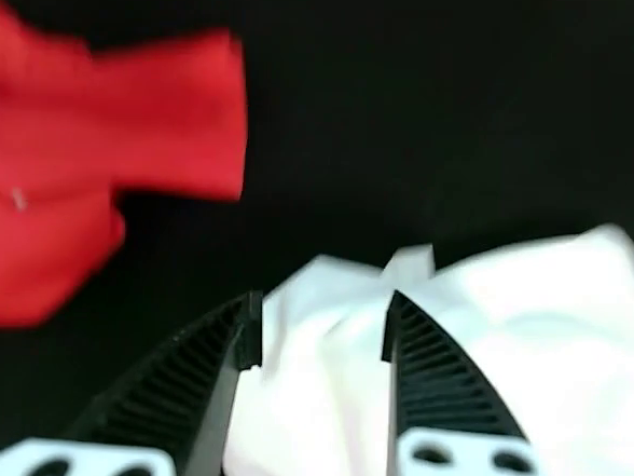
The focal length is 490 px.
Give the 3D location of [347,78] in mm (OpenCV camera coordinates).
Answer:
(18, -95, 289)

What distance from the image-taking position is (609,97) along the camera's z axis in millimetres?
225

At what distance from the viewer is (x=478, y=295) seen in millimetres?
231

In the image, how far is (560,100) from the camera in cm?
23.5

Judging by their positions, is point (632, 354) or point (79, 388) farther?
point (79, 388)

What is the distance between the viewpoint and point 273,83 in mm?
303

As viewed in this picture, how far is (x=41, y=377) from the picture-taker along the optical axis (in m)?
0.309

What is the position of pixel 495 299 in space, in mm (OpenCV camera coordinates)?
(83, 29, 228)

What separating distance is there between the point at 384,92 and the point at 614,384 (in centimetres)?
18.3

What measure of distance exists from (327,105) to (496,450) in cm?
24.5

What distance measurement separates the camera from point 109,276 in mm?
308

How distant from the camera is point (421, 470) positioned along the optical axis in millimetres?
72

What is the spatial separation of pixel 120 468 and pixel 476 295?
7.55 inches

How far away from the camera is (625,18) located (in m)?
0.224

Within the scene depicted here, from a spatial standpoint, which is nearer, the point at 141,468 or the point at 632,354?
the point at 141,468

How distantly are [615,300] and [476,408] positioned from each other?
162mm

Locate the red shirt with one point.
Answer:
(99, 138)
